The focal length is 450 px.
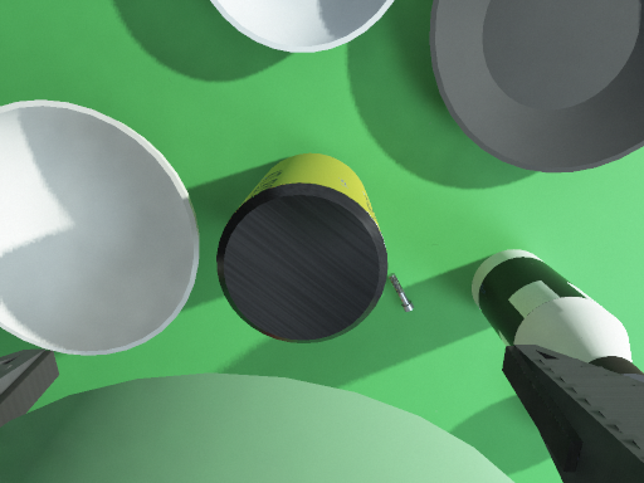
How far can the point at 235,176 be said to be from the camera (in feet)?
0.942

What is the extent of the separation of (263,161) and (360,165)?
6.2cm

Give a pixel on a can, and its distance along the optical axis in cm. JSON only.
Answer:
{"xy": [303, 252], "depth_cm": 18.6}

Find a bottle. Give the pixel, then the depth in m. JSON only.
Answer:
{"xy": [549, 312], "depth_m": 0.222}

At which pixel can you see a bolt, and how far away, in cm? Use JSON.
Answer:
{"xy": [400, 292], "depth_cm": 30.3}

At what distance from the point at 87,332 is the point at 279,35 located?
21.8 cm

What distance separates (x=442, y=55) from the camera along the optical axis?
0.242 m

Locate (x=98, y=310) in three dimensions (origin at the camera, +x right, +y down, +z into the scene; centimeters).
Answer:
(-14.9, 4.6, 29.7)

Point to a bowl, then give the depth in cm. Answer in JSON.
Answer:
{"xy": [89, 232], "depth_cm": 29.6}

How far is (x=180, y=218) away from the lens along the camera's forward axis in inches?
11.00

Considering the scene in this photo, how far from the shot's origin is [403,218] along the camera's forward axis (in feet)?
0.964

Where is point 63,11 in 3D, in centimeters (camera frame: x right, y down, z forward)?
(-15.0, -13.4, 25.9)

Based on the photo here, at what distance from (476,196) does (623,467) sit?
9.36 inches

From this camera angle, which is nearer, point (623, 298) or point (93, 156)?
point (93, 156)

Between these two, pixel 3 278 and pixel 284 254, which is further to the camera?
pixel 3 278

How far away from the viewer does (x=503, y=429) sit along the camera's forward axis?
1.129 ft

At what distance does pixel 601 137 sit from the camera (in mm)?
259

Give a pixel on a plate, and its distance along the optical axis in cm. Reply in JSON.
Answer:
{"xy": [544, 78], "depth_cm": 26.2}

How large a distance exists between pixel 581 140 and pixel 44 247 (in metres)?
0.345

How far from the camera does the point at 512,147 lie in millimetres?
259

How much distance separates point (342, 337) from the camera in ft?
1.056

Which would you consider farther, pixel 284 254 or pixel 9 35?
pixel 9 35
